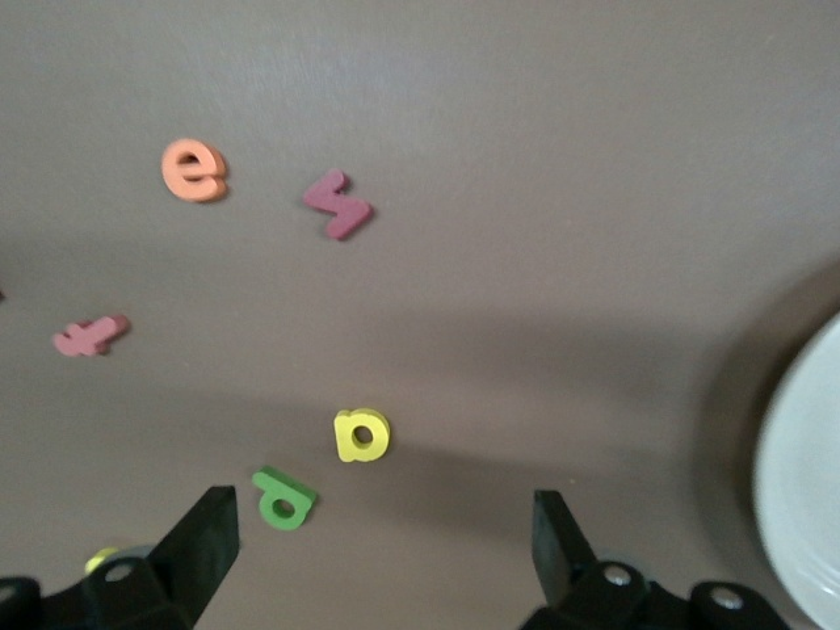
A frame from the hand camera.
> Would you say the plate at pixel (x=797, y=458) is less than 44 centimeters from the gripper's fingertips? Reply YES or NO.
YES
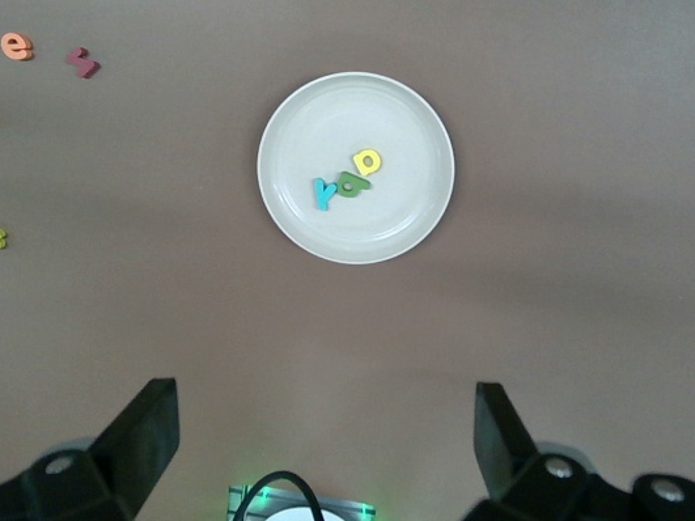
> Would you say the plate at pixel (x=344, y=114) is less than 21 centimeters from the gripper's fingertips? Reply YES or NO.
NO
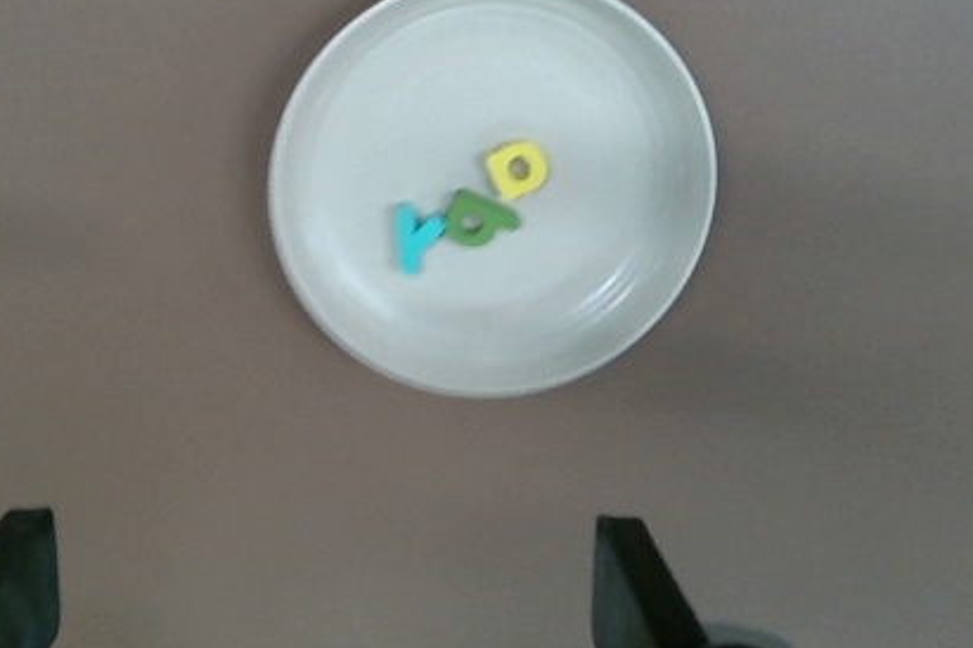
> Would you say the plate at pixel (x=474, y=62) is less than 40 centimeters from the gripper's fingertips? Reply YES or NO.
YES
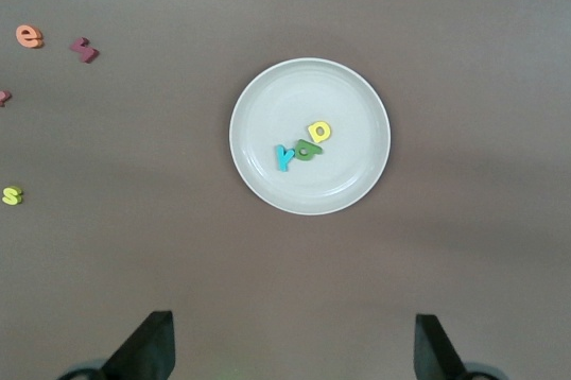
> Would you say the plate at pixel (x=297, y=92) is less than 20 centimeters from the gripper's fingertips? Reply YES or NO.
NO
